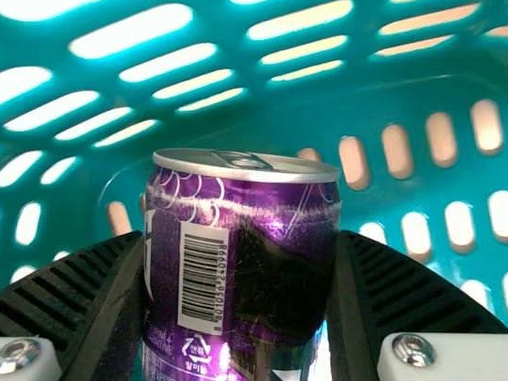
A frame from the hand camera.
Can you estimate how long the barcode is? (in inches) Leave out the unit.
1.1
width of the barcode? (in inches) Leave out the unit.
0.5
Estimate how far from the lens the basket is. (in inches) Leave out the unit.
5.7
